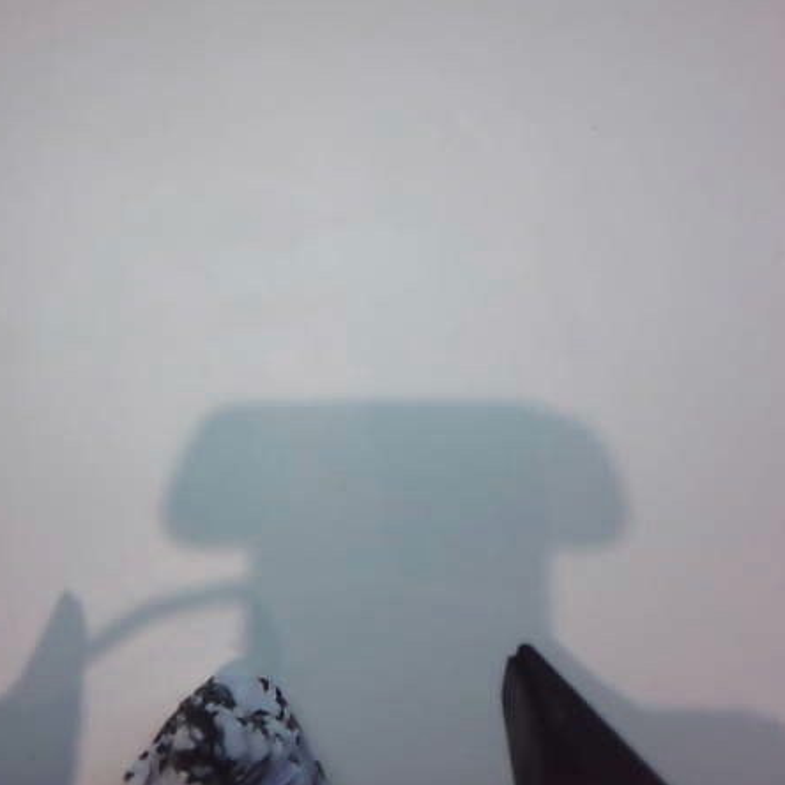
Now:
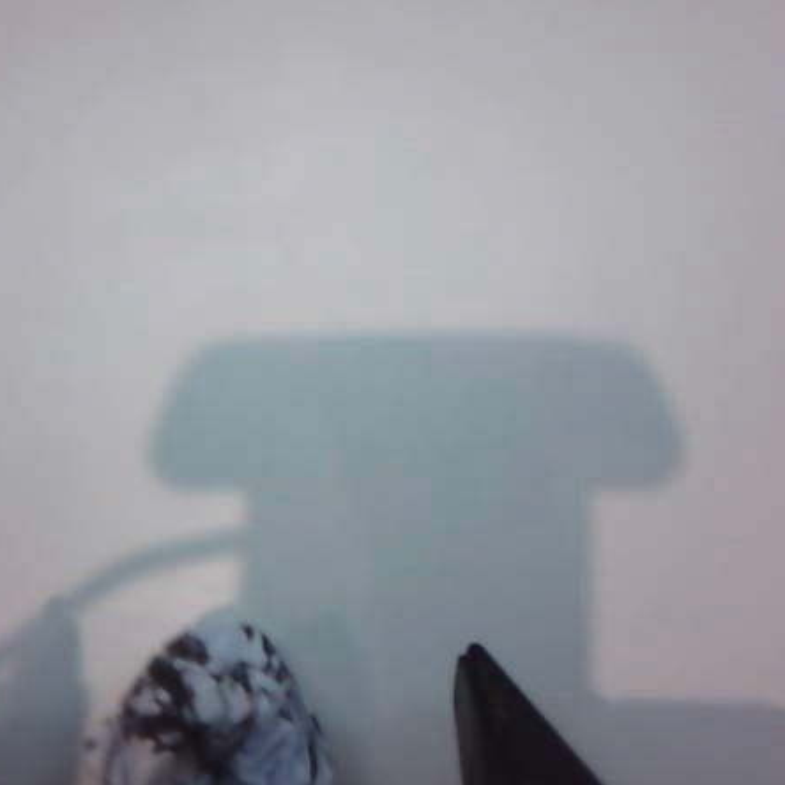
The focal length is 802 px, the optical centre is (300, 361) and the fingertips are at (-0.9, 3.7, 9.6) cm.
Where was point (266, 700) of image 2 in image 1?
[280, 744]
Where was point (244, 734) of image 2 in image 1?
[262, 772]
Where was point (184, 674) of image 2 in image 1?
[215, 716]
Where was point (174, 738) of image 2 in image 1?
[205, 771]
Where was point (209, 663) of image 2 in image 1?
[235, 708]
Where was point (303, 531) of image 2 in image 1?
[300, 587]
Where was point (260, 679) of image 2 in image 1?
[275, 726]
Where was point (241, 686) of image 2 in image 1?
[260, 731]
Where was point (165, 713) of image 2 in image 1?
[199, 749]
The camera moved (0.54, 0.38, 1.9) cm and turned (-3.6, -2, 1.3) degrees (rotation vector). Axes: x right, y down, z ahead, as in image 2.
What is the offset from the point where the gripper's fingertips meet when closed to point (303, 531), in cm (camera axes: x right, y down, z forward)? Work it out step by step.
Same point in image 1: (300, 587)
Lens distortion: small
Corrected for the turn = (300, 587) rotated by (3.6, 2, -1.3) degrees = (332, 533)
Shift in x = 332 - 303 = 29 px
Pixels from centre = 332 - 300 = 32 px
Depth = (focal length * move right - pixels from centre * move ahead) / shift = (802 * 0.54 - 32 * 1.9) / 29 = (433.08 - 60.8) / 29 = 372.28 / 29 = 12.8 cm
Right of the camera = (x - centre x) * depth / focal length = (303 - 300) * 12.8 / 802 = 0.0 cm
Down from the camera = (y - centre y) * depth / focal length = (531 - 361) * 12.8 / 802 = 2.7 cm
From the fingertips = (right, down, depth) - fingertips = (0.0, 2.7, 12.8) - (-0.9, 3.7, 9.6) = (0.9, -1.0, 3.2) cm
Would the fingertips close on that exact spot? no
